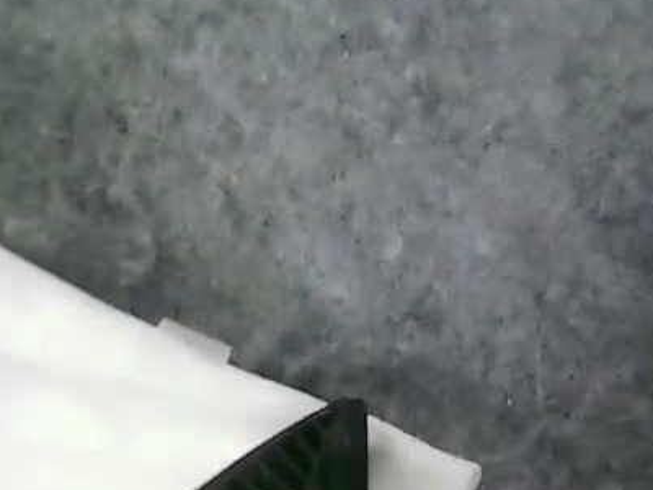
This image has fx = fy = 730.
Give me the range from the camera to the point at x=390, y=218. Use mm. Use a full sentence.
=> Seen from the camera, the point at x=390, y=218 lies at a depth of 162 millimeters.
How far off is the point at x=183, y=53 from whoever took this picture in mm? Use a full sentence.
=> The distance between the camera and the point at x=183, y=53 comes out to 165 millimeters.
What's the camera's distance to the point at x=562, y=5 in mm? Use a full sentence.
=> The camera sees the point at x=562, y=5 at a depth of 175 millimeters.
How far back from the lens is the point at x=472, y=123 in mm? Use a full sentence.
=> From the viewpoint of this photo, the point at x=472, y=123 is 168 millimeters away.
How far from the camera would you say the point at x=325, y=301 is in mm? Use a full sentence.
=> The point at x=325, y=301 sits 158 millimeters from the camera.
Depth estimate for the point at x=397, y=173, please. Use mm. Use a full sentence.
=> The camera depth at the point at x=397, y=173 is 164 millimeters.
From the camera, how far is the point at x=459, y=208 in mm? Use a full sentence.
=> The z-distance from the camera to the point at x=459, y=208 is 164 millimeters.
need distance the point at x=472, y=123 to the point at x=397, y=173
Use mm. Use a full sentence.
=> The point at x=472, y=123 and the point at x=397, y=173 are 22 millimeters apart.
